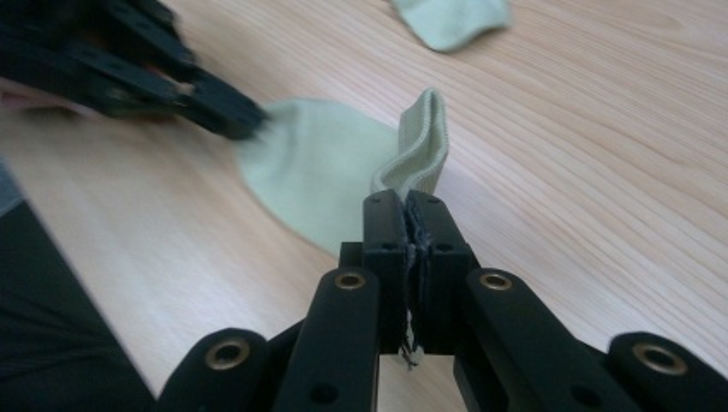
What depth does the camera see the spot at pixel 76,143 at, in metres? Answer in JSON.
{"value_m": 0.225}
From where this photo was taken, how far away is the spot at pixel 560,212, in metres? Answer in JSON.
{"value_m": 0.184}
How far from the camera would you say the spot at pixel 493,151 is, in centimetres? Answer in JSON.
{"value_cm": 20.2}
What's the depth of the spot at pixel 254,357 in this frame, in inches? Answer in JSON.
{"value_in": 2.2}
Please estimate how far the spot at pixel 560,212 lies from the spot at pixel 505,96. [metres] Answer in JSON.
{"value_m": 0.076}
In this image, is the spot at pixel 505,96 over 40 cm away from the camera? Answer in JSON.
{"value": false}
